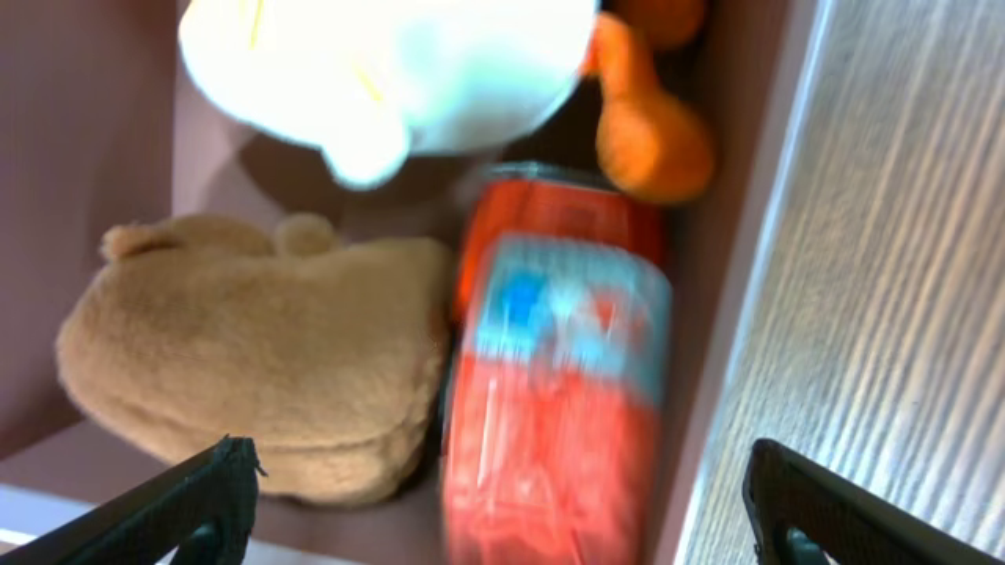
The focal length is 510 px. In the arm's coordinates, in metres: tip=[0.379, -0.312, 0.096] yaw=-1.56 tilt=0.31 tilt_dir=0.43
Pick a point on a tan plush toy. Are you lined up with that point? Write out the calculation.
Tan plush toy: pixel (258, 353)
Going straight down, the gripper lands at: (514, 405)
Gap right in the image ≈ -0.065 m
Gap up in the image ≈ 0.011 m
Image right, in the arm's axes = (cos(yaw), sin(yaw)) = (cos(-1.56), sin(-1.56)) = (0.011, -1.000)
Image up, in the arm's axes = (-sin(yaw), cos(yaw)) = (1.000, 0.011)
Move = gap right · image right + gap up · image up = -0.065 · (0.011, -1.000) + 0.011 · (1.000, 0.011) = (0.010, 0.065) m
Target = tip + move = (0.379, -0.312) + (0.010, 0.065) = (0.389, -0.247) m
Length of the move = √(0.010² + 0.065²) = 0.066 m
Lined up (within 0.02 m)? 0.066 ≥ 0.02, so no
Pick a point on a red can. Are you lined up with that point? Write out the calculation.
Red can: pixel (559, 369)
Going straight down, the gripper lands at: (514, 405)
Gap right in the image ≈ 0.010 m
Gap up in the image ≈ 0.010 m
Image right, in the arm's axes = (cos(yaw), sin(yaw)) = (cos(-1.56), sin(-1.56)) = (0.011, -1.000)
Image up, in the arm's axes = (-sin(yaw), cos(yaw)) = (1.000, 0.011)
Move = gap right · image right + gap up · image up = 0.010 · (0.011, -1.000) + 0.010 · (1.000, 0.011) = (0.010, -0.010) m
Target = tip + move = (0.379, -0.312) + (0.010, -0.010) = (0.389, -0.322) m
Length of the move = √(0.010² + (-0.010)²) = 0.014 m
Lined up (within 0.02 m)? 0.014 < 0.02, so yes
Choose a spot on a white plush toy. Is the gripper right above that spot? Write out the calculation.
White plush toy: pixel (385, 63)
Going straight down, the gripper lands at: (514, 405)
Gap right in the image ≈ -0.034 m
Gap up in the image ≈ 0.081 m
Image right, in the arm's axes = (cos(yaw), sin(yaw)) = (cos(-1.56), sin(-1.56)) = (0.011, -1.000)
Image up, in the arm's axes = (-sin(yaw), cos(yaw)) = (1.000, 0.011)
Move = gap right · image right + gap up · image up = -0.034 · (0.011, -1.000) + 0.081 · (1.000, 0.011) = (0.081, 0.035) m
Target = tip + move = (0.379, -0.312) + (0.081, 0.035) = (0.460, -0.277) m
Length of the move = √(0.081² + 0.035²) = 0.088 m
Lined up (within 0.02 m)? 0.088 ≥ 0.02, so no
